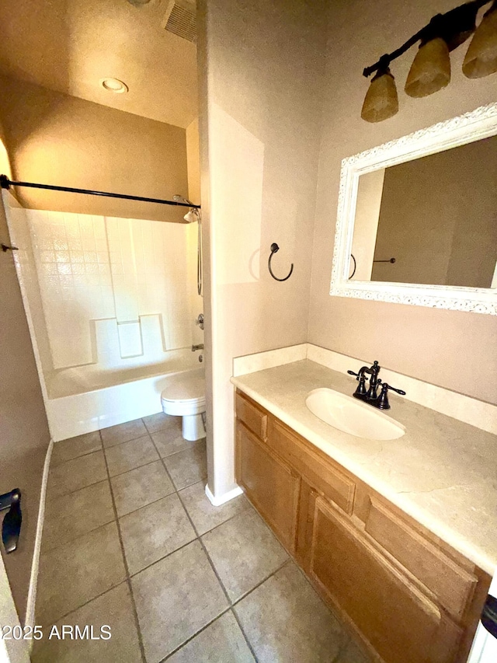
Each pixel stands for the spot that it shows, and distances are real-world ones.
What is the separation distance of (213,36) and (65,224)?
1976 mm

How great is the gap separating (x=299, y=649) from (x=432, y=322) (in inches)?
55.3

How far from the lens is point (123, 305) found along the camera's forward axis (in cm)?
267

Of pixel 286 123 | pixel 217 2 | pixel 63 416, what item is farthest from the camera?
pixel 63 416

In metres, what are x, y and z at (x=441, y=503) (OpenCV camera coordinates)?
(0.50, 0.45, 0.66)

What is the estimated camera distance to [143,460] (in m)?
1.91

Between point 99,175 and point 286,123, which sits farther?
point 99,175

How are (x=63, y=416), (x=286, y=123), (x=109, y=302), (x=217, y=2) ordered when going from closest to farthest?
1. (x=217, y=2)
2. (x=286, y=123)
3. (x=63, y=416)
4. (x=109, y=302)

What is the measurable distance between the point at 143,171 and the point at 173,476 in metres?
2.77

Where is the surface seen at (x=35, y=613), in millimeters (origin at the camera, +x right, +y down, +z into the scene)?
(-904, 1196, 1069)

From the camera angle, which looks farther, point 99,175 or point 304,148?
point 99,175

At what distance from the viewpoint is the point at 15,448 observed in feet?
3.85

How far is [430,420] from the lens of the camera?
3.36ft

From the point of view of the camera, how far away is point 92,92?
208 cm

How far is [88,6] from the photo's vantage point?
4.54 ft

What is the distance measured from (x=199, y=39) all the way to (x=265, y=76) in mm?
314

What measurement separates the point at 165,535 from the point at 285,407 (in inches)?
40.9

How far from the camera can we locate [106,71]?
6.11 ft

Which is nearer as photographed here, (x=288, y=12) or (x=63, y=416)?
(x=288, y=12)

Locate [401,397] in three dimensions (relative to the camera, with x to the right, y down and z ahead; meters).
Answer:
(0.74, 0.32, 1.21)

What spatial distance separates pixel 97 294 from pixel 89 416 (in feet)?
3.83

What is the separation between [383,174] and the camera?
1.20 m

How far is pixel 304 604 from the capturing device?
1.11m
